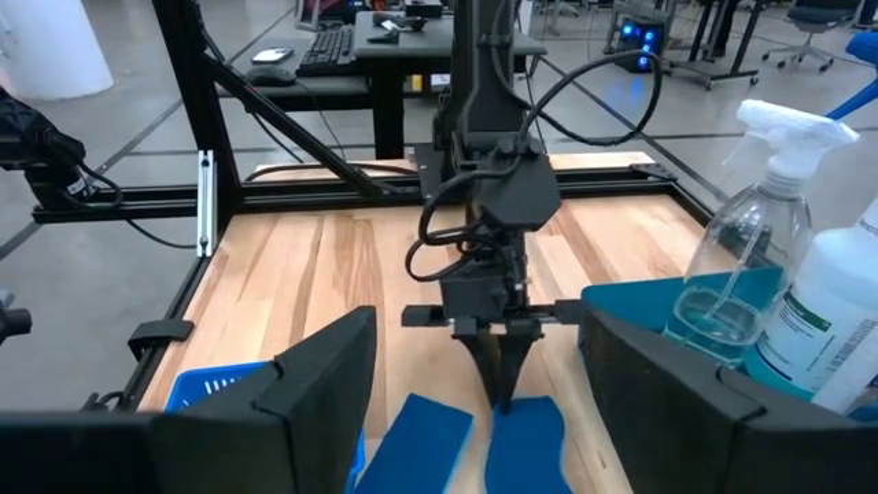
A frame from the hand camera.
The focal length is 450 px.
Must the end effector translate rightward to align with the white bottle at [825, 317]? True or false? true
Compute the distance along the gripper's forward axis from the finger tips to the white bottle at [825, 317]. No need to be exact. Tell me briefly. Around 23 cm to go.
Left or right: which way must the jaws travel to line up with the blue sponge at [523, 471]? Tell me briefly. The answer is right.
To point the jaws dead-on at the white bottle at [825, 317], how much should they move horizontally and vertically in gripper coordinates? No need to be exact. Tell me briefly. Move the gripper 31 cm right and 13 cm down.
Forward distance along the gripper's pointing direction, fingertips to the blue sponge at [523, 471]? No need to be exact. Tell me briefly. Looks like 18 cm.
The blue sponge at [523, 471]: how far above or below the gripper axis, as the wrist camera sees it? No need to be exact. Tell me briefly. 24 cm down.
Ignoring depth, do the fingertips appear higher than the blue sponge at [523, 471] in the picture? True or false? True.
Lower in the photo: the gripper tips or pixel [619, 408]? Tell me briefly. Pixel [619, 408] is lower in the photo.
